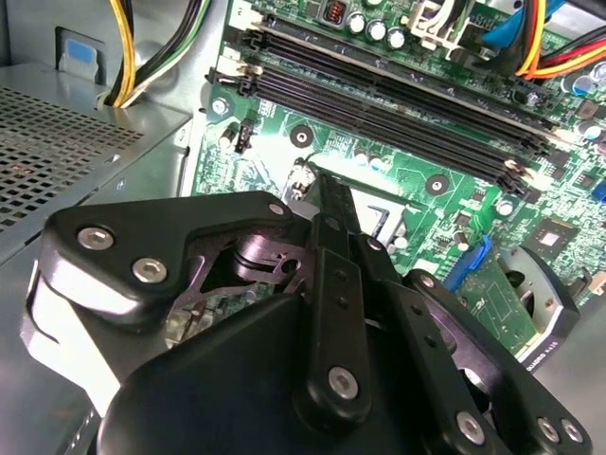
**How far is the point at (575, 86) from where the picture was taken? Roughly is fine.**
Roughly 16 cm.

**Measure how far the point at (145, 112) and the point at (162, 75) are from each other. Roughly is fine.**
Roughly 2 cm.

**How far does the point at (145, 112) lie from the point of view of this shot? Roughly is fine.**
Roughly 19 cm.

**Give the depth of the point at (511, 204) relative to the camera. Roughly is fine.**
Roughly 20 cm.

